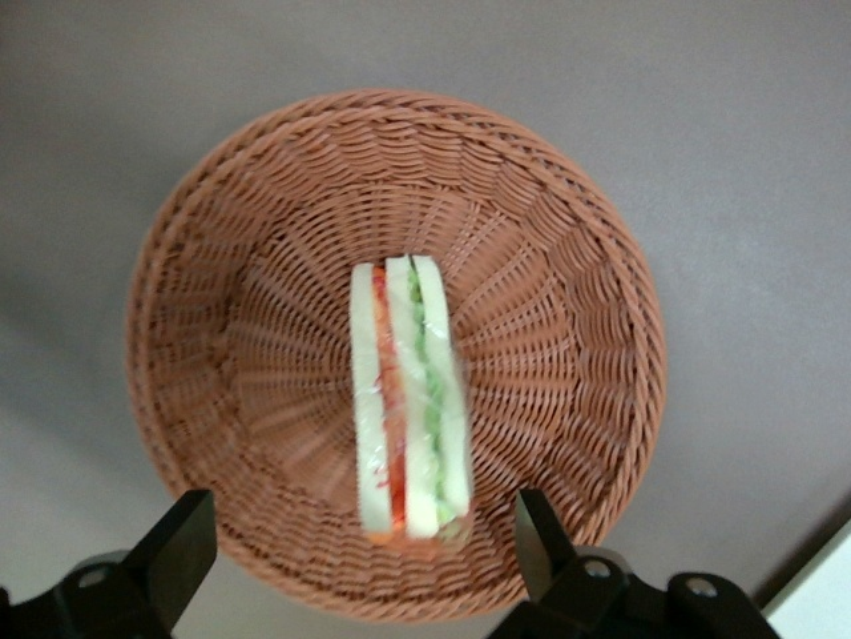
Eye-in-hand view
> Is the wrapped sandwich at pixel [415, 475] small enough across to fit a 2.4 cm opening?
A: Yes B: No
B: No
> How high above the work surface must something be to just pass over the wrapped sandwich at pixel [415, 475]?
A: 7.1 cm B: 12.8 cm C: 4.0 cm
B: 12.8 cm
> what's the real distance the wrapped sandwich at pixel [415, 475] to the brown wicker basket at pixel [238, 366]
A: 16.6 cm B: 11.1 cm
A: 16.6 cm
